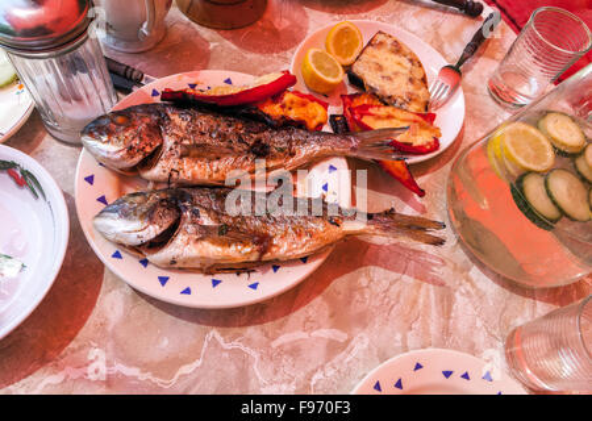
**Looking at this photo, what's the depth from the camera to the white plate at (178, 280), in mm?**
461 millimetres

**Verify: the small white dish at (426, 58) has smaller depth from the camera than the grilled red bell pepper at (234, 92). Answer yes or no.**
No

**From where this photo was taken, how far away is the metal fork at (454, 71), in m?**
0.612 metres

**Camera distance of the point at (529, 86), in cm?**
63.1 centimetres

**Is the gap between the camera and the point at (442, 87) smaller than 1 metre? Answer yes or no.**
Yes

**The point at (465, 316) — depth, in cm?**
51.6 centimetres

